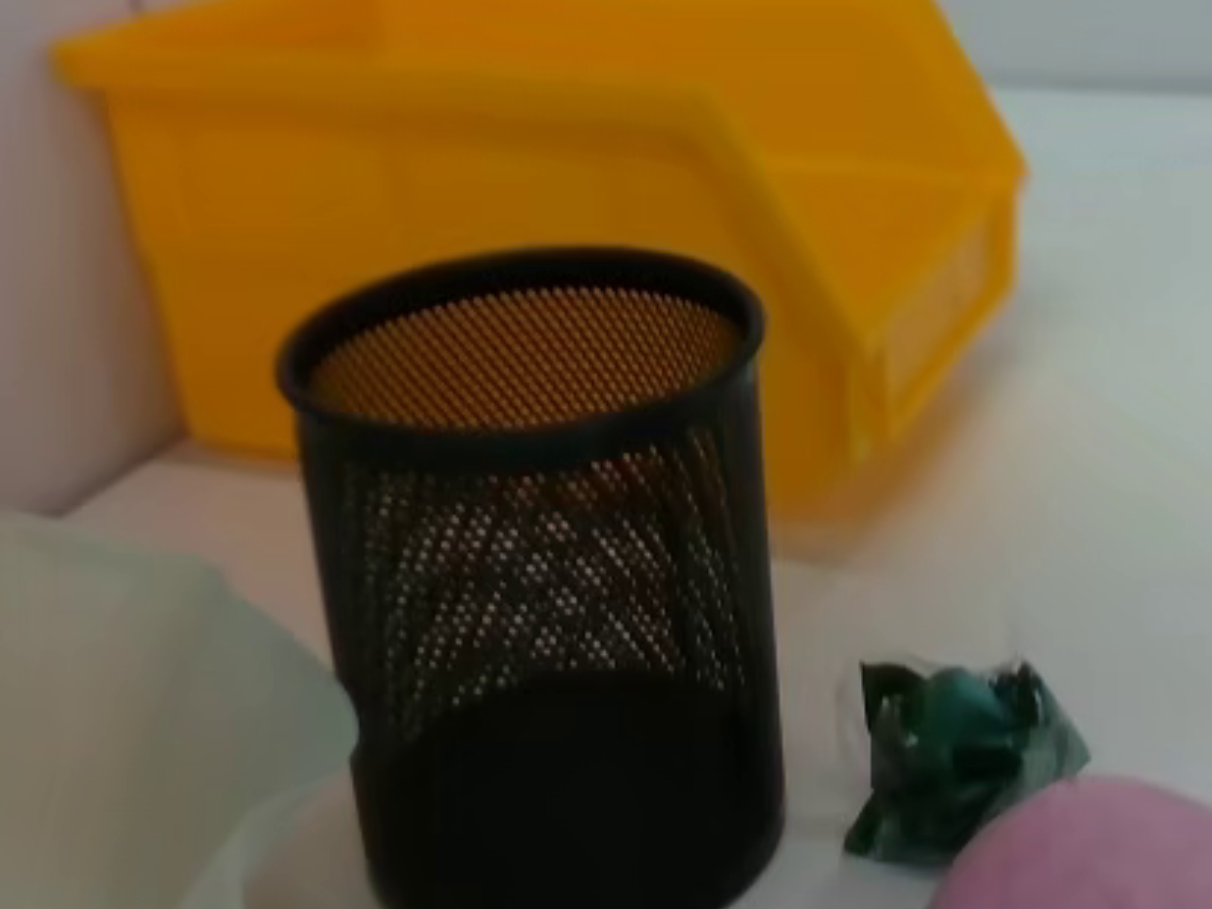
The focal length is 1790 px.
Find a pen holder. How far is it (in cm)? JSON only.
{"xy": [560, 569], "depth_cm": 28.5}
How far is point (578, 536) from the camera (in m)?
0.283
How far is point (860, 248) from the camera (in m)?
0.529
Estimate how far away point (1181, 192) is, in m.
0.682
